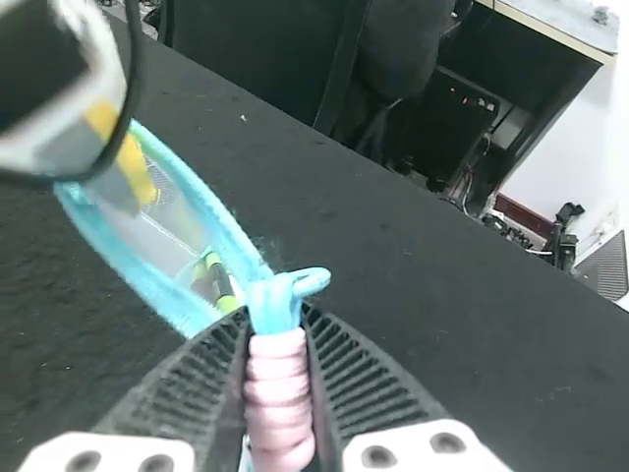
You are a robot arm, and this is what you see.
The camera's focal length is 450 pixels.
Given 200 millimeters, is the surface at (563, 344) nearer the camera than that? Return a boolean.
False
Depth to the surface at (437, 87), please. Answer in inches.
Approximately 62.9 inches
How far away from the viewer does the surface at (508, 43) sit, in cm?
Approximately 146.2 centimeters
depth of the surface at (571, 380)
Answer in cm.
Approximately 37.0 centimeters
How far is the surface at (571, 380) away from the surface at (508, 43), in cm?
Approximately 138.6 centimeters
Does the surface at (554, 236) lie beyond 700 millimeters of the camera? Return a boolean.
True
